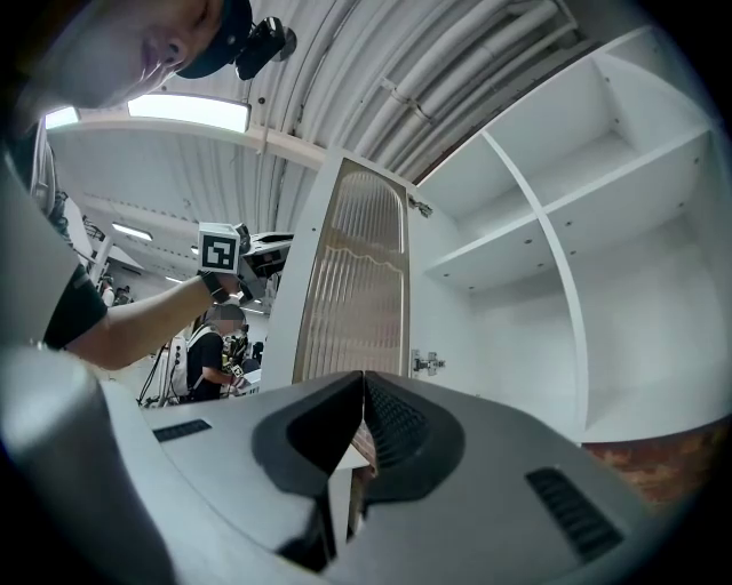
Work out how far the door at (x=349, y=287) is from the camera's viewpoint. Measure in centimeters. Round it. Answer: 31 cm
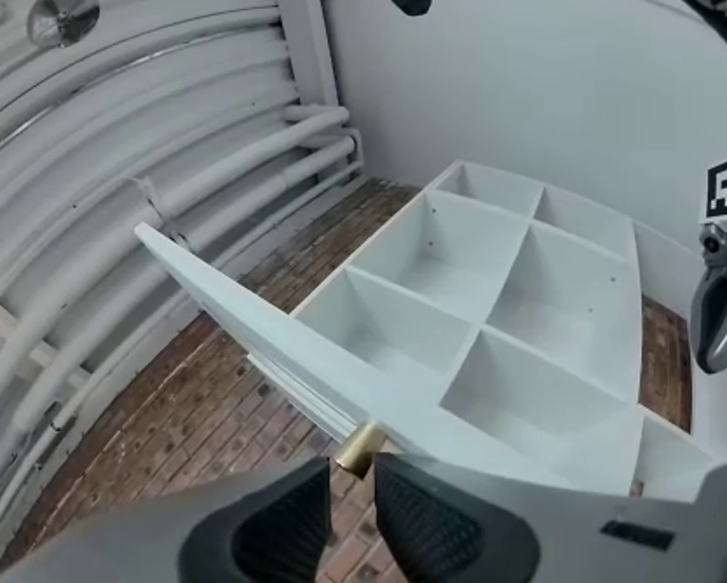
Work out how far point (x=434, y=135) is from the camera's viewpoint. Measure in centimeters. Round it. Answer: 123 cm
